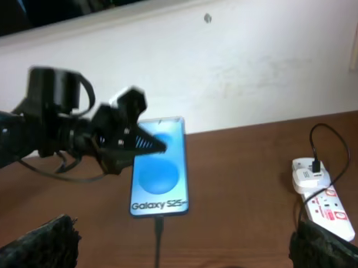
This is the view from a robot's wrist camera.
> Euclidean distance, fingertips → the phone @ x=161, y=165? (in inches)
approximately 9.6 inches
